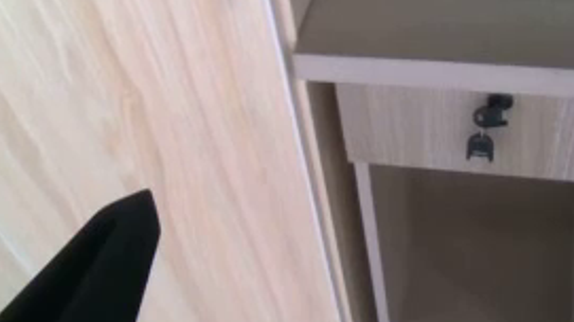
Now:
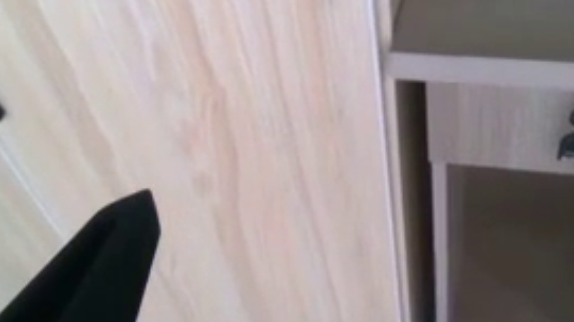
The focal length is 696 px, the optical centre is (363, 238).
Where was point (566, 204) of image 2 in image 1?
[517, 203]
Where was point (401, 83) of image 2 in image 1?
[311, 85]
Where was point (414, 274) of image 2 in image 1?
[349, 274]
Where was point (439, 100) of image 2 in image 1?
[350, 101]
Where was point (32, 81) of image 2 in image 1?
out of view
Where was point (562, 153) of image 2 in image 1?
[471, 153]
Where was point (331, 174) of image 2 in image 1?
[253, 175]
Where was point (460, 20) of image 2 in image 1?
[366, 22]
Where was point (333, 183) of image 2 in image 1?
[256, 184]
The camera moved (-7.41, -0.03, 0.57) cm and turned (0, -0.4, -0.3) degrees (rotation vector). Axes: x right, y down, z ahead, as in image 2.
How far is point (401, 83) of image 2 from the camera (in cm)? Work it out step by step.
Match in image 1: (311, 85)
Lens distortion: small
With the camera's turn undone = (311, 85) rotated by (0, 0.4, 0.3) degrees = (317, 85)
Disparity in x = 317 - 401 = -84 px
Pixels from centre = 317 - 363 = -46 px
Depth = (focal length · move right - pixels from centre · move ahead) / disparity = (696 · (-7.41) - (-46) · 0.57) / (-84) = (-5157.36 - (-26.22)) / (-84) = -5131.14 / (-84) = 61.1 cm
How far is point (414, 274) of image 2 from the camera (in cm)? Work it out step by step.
Match in image 1: (349, 274)
Lens distortion: small
With the camera's turn undone = (349, 274) rotated by (0, 0.4, 0.3) degrees = (354, 274)
Disparity in x = 354 - 414 = -60 px
Pixels from centre = 354 - 363 = -9 px
Depth = (focal length · move right - pixels from centre · move ahead) / disparity = (696 · (-7.41) - (-9) · 0.57) / (-60) = (-5157.36 - (-5.13)) / (-60) = -5152.23 / (-60) = 85.9 cm
